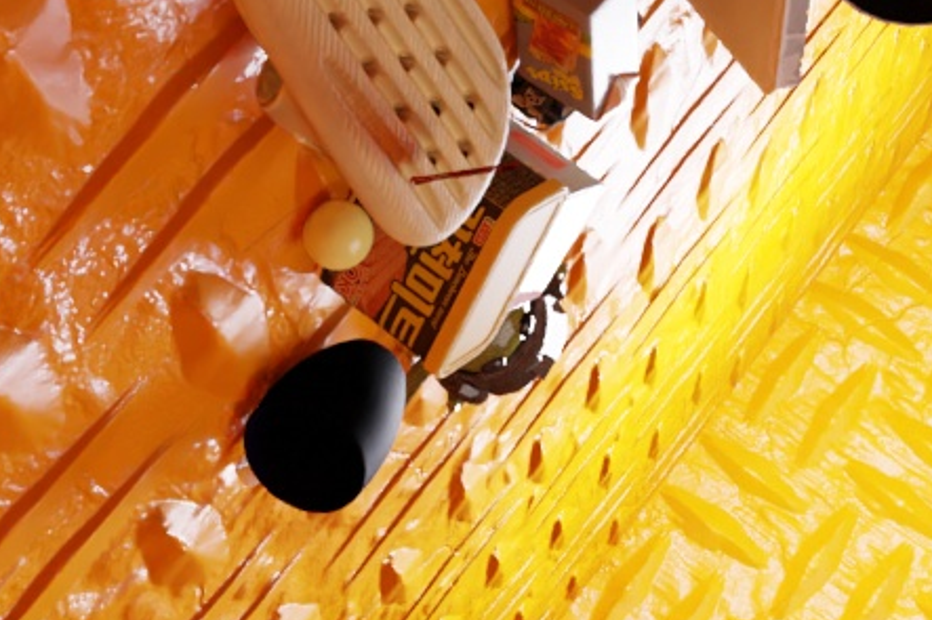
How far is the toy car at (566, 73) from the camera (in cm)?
127.8
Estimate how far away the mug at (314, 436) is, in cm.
123.0
